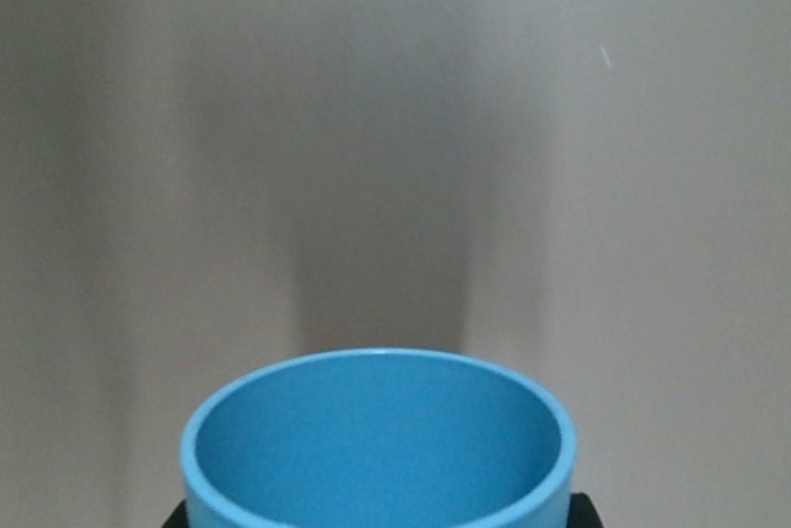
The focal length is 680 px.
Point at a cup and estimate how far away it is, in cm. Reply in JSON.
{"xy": [378, 494], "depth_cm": 18.1}
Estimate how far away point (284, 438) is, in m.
0.171
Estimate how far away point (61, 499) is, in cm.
27.7
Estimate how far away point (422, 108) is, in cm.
26.9
